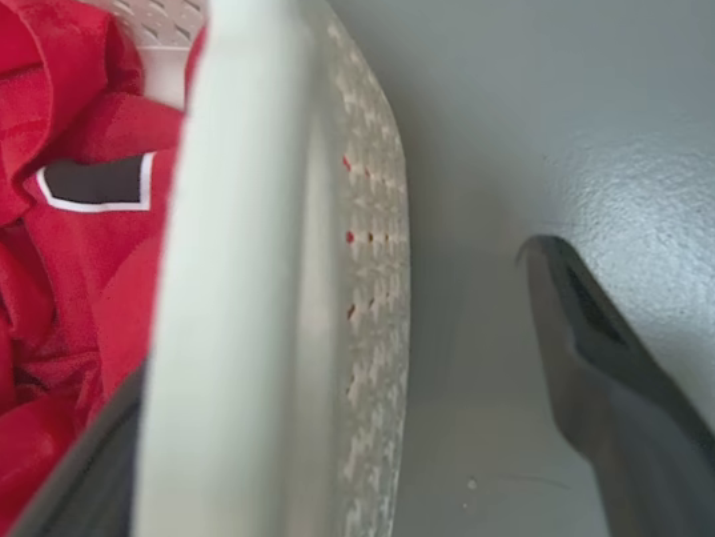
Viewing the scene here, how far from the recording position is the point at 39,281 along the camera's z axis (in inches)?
7.13

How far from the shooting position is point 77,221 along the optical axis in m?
0.172

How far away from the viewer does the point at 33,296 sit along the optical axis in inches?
7.00

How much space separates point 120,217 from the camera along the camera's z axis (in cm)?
17.1
